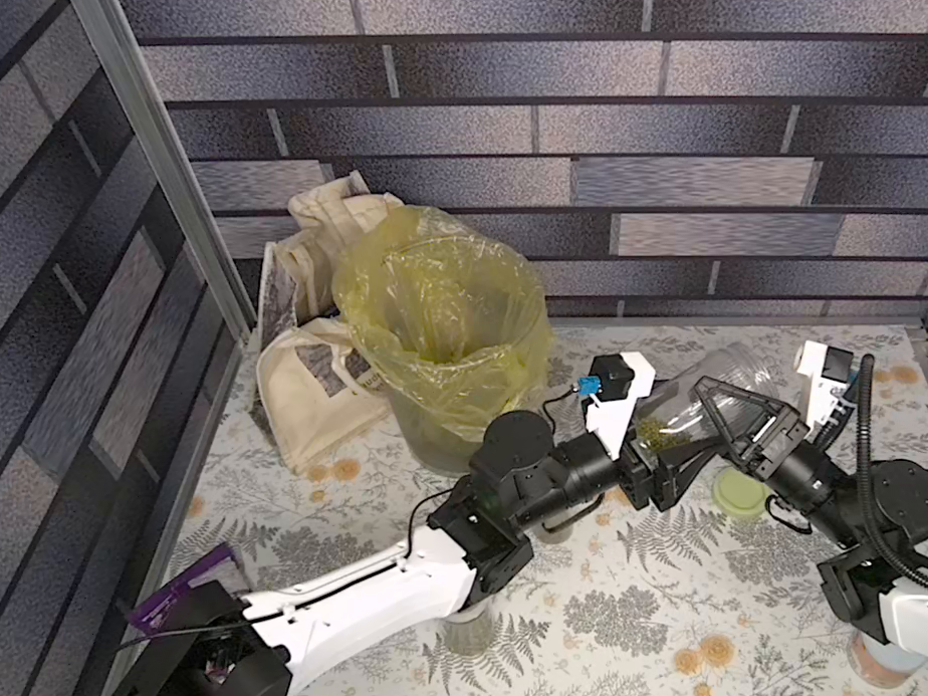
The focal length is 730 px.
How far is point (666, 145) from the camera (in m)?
1.032
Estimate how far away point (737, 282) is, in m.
1.226
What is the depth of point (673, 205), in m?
1.110
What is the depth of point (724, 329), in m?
1.230
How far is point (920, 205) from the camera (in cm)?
110.6
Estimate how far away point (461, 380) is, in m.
0.826
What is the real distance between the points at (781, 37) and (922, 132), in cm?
25.6
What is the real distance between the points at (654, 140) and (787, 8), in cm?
22.9
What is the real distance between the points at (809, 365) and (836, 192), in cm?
53.7
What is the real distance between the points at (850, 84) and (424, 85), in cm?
56.5
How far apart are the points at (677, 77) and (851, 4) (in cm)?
22.1
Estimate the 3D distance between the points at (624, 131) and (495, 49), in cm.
20.6
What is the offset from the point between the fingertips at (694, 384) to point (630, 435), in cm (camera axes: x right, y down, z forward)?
-6.5, 4.7, -3.4
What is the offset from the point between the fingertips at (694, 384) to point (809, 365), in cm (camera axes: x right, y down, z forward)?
10.1, -1.7, -2.7
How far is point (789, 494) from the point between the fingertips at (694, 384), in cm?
13.4
